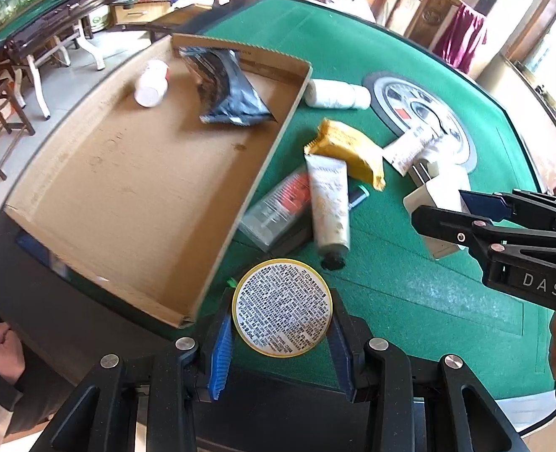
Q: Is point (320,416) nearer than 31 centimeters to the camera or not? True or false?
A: true
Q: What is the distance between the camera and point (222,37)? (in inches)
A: 14.0 inches
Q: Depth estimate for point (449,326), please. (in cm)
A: 19.8 centimeters
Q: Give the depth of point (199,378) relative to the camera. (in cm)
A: 6.6 centimeters
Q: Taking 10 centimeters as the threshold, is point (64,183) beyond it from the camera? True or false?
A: true
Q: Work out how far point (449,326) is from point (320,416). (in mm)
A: 153 millimeters
